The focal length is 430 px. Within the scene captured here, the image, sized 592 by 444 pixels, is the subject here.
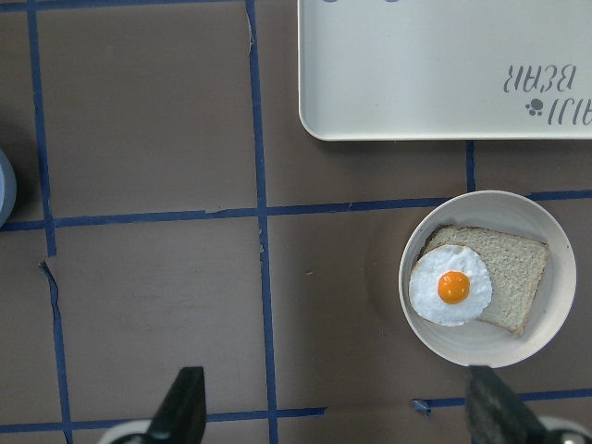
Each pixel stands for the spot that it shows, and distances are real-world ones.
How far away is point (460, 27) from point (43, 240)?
53.1cm

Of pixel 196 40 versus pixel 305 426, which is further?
pixel 305 426

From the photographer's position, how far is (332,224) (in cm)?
49.3

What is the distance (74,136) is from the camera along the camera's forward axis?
0.481m

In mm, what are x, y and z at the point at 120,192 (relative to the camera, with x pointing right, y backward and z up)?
(-204, -486, 32)

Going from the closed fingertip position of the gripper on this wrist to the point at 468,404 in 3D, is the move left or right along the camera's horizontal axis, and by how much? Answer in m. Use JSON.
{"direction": "right", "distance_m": 0.046}

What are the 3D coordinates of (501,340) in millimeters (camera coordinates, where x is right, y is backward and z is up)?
(233, -495, -139)

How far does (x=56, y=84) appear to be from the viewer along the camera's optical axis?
0.477 meters

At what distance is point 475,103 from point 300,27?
216 mm

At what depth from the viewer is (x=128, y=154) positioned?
0.484 m

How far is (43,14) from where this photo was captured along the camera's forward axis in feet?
1.548

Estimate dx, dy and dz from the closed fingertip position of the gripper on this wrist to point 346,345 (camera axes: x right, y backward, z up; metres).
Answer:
(0.043, -0.342, -0.088)

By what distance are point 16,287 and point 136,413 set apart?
203 millimetres

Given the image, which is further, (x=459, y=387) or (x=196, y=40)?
(x=459, y=387)

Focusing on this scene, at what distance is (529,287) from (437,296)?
0.360 ft

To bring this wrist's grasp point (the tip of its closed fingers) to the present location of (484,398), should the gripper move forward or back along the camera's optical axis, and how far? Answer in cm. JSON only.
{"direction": "back", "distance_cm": 2.9}

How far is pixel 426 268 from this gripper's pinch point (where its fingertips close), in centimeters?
33.8

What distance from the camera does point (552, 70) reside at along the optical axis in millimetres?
486

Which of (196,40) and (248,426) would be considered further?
(248,426)

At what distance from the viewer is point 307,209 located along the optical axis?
1.615 feet

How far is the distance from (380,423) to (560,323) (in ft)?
0.772

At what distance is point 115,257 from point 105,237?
2.5cm

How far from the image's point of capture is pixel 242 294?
0.497 m

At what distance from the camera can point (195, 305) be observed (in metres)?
0.497

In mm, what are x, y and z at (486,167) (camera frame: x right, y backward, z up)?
(214, -493, 61)
